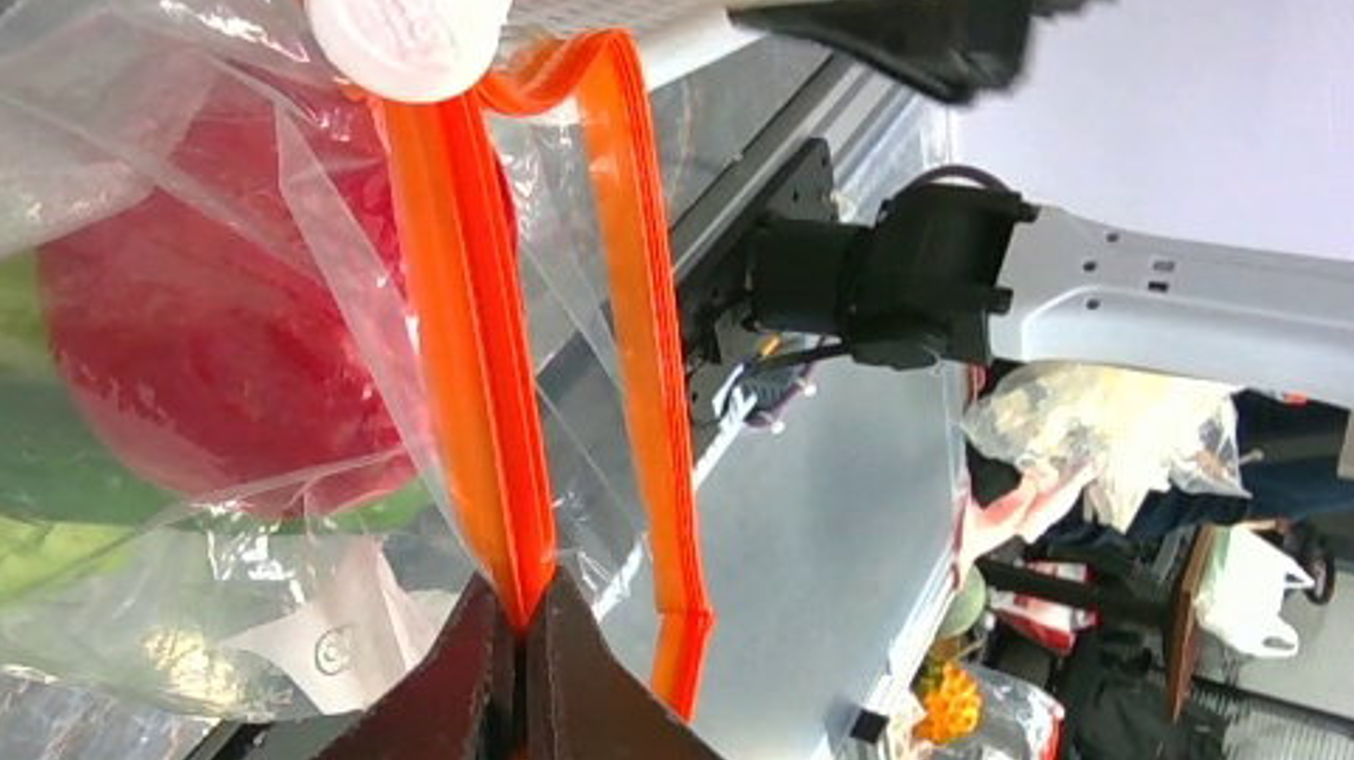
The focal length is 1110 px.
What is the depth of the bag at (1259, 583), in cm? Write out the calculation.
Physical size ≈ 27.5 cm
Edges: (1238, 649), (1272, 547)
Apparent size = √((1272 − 1238)² + (649 − 547)²) = 108 px
Distance = focal length × physical size ÷ apparent size = 1110 × 27.5 ÷ 108 = 282.6 cm
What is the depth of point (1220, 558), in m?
2.735
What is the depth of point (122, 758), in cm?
36.4
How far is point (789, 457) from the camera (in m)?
0.728
